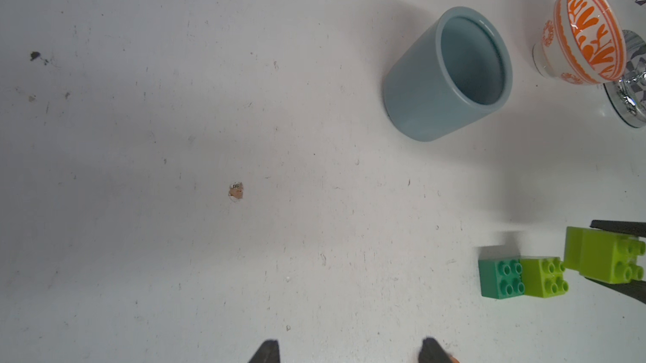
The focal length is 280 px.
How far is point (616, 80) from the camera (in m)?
0.33
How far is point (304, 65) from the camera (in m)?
0.24
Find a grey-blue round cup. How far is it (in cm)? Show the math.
Location: (448, 83)
Opposite edges: (413, 44), (483, 116)
Size in pixels = sqrt((483 - 413)**2 + (116 - 44)**2) = 100 px
Actual size ~ 7.2 cm
Distance from the camera = focal length * actual size / size in pixels = 280 * 7.2 / 100 = 20.2 cm
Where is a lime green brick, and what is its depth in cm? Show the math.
Location: (542, 272)
Opposite edges: (521, 278), (562, 274)
Size in pixels = sqrt((562 - 521)**2 + (278 - 274)**2) = 41 px
Actual size ~ 3.7 cm
Distance from the camera = focal length * actual size / size in pixels = 280 * 3.7 / 41 = 25.3 cm
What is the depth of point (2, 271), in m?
0.15
